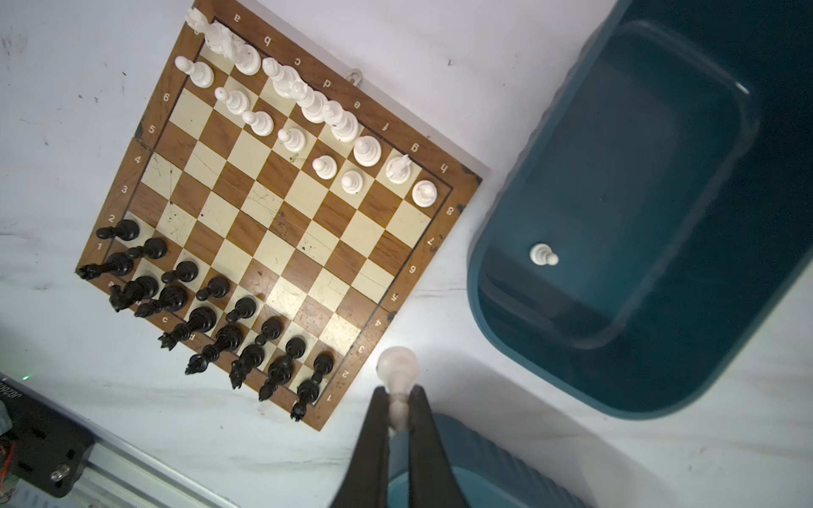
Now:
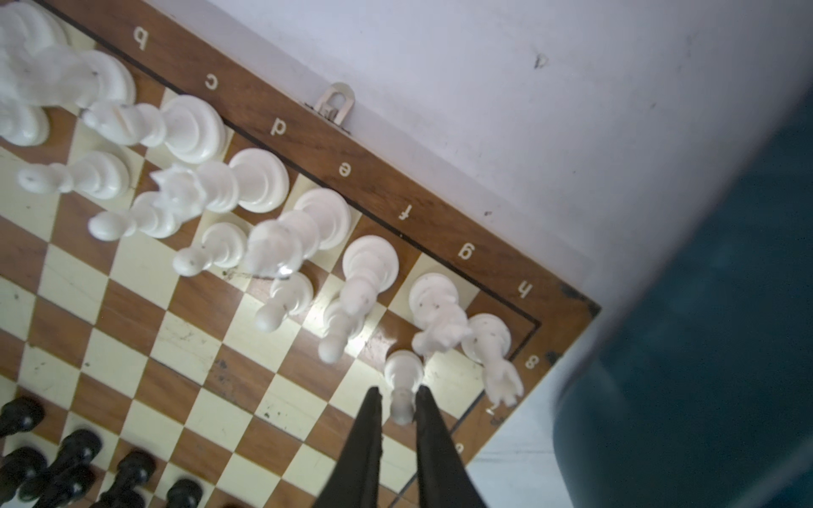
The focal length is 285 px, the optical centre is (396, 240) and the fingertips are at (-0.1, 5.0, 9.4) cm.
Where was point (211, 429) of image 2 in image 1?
[269, 259]
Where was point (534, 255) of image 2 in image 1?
[449, 151]
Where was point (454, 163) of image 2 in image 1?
[411, 110]
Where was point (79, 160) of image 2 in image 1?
[231, 92]
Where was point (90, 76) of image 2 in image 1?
[247, 54]
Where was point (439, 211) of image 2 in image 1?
[402, 127]
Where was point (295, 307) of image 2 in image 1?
[326, 177]
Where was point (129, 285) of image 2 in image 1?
[237, 165]
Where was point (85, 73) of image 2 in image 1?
[246, 52]
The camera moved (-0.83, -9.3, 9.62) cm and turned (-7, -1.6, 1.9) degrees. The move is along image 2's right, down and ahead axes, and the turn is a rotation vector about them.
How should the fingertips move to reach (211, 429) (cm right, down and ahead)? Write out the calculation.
In image 1: (269, 259)
Lens distortion: small
Corrected for the turn = (269, 259) rotated by (7, 1.6, -1.9) degrees = (279, 228)
Disparity in y = 228 - 429 = -201 px
Pixels from centre = 228 - 240 = -12 px
Depth = (focal length * move down - pixels from centre * move ahead) / disparity = (285 * (-9.3) - (-12) * 9.62) / (-201) = (-2650.5 - (-115.44)) / (-201) = -2535.06 / (-201) = 12.6 cm
Right of the camera ≈ -8.2 cm
Down from the camera ≈ 7.9 cm
From the fingertips = (right, down, depth) - fingertips = (-8.2, 7.9, 12.6) - (-0.1, 5.0, 9.4) = (-8.1, 2.9, 3.2) cm
Between the fingers? no
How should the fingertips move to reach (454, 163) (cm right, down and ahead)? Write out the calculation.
In image 1: (411, 110)
Lens distortion: small, but non-square pixels can throw off triangulation
Depth ≈ 11.0 cm
Right of the camera ≈ 2.3 cm
Down from the camera ≈ -2.8 cm
From the fingertips = (right, down, depth) - fingertips = (2.3, -2.8, 11.0) - (-0.1, 5.0, 9.4) = (2.4, -7.8, 1.6) cm
Between the fingers? no
